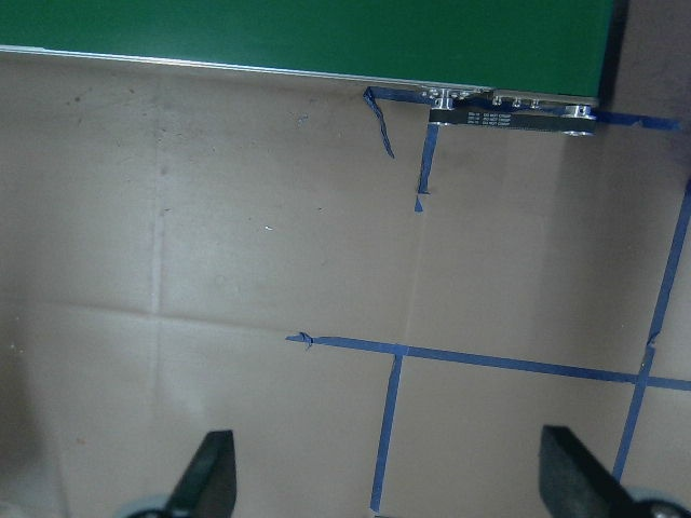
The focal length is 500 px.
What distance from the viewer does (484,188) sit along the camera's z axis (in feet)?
1.51

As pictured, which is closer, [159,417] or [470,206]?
[470,206]

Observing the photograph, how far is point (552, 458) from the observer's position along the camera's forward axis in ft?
0.45

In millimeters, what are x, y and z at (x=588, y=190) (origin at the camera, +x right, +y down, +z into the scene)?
(219, -62, 457)

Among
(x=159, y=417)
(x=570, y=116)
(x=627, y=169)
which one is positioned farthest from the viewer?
(x=159, y=417)

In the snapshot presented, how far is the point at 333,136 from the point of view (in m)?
0.46

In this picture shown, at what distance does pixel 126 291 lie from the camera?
1.650 feet

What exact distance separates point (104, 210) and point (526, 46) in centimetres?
40.2

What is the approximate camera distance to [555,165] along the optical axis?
45.4cm

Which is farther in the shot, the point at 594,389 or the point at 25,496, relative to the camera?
the point at 25,496

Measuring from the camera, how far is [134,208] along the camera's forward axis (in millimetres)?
485

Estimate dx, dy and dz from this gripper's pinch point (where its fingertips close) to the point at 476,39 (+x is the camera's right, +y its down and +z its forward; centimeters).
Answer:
(8.4, -22.1, 21.2)

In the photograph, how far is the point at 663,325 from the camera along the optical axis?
18.81 inches

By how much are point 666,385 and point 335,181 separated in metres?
0.38

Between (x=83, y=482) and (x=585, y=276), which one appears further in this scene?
(x=83, y=482)

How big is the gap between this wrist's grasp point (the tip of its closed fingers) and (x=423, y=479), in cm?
41.0

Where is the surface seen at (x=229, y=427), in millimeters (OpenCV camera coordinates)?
(-124, 177, 527)

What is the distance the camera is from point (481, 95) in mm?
385

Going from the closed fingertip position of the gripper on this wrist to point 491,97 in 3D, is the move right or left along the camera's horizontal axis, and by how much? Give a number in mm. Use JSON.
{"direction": "right", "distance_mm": 98}

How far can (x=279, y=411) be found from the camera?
520 mm

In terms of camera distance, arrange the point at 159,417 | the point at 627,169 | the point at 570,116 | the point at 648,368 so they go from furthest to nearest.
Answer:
the point at 159,417, the point at 648,368, the point at 627,169, the point at 570,116

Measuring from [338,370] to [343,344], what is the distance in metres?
0.03

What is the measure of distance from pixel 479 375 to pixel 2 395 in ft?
1.65

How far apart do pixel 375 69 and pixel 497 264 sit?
214mm

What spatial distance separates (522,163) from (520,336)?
6.51 inches

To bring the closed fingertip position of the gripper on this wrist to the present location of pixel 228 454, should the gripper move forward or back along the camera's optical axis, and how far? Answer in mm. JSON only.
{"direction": "back", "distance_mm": 20}

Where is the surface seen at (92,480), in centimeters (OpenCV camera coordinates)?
(-28.1, 24.4, 55.0)
